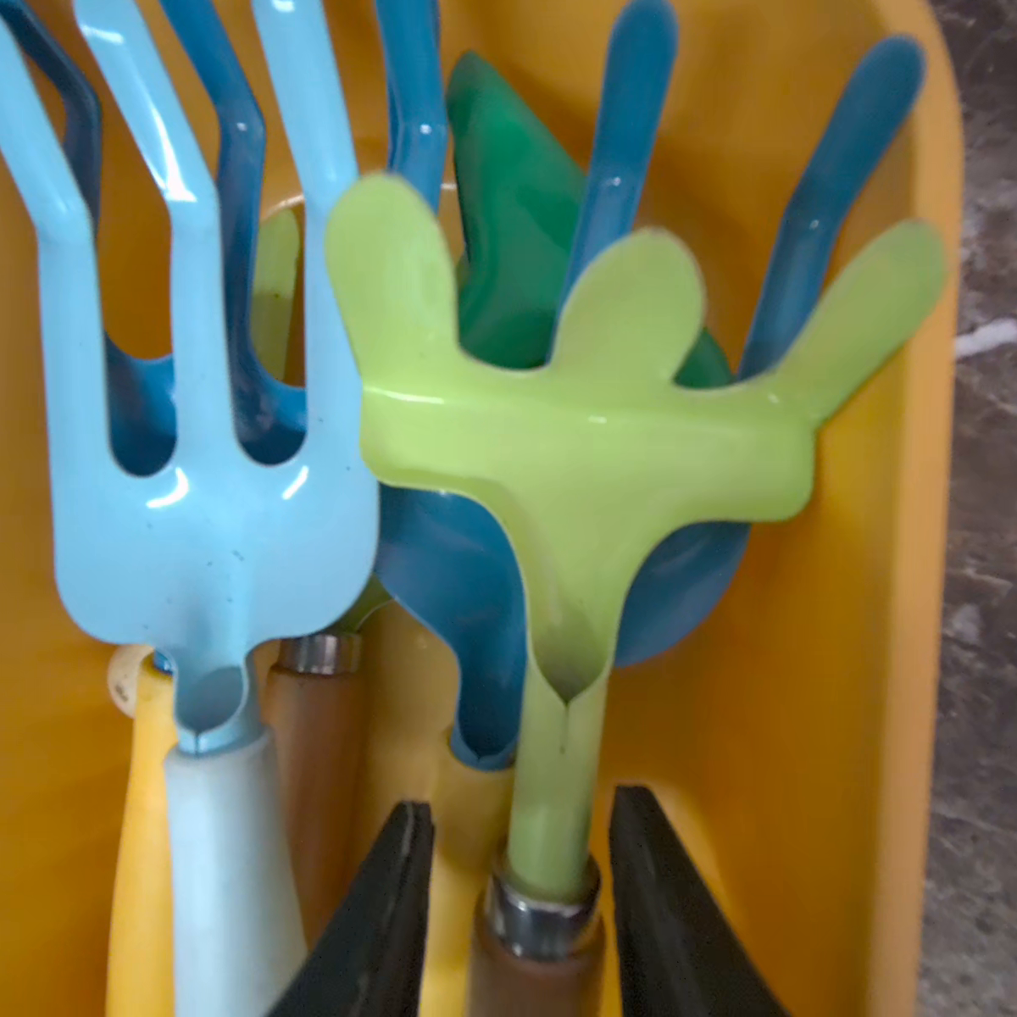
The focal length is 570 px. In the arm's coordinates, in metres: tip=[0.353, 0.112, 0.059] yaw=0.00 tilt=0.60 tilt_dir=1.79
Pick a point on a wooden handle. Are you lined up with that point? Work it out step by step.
Wooden handle: at (311, 704)
Spot straight below the gripper: (535, 840)
Offset right in the image ≈ -0.052 m
Offset up in the image ≈ 0.015 m
Image right, in the arm's axes = (cos(yaw), sin(yaw)) = (cos(0.00), sin(0.00)) = (1.000, 0.000)
Image up, in the arm's axes = (-sin(yaw), cos(yaw)) = (0.000, 1.000)
Move = offset right · image right + offset up · image up = -0.052 · (1.000, 0.000) + 0.015 · (0.000, 1.000) = (-0.052, 0.015) m
Goal = tip + move = (0.353, 0.112) + (-0.052, 0.015) = (0.301, 0.127) m
Length of the move = √((-0.052)² + 0.015²) = 0.054 m
Lined up (within 0.02 m)? 0.054 ≥ 0.02, so no
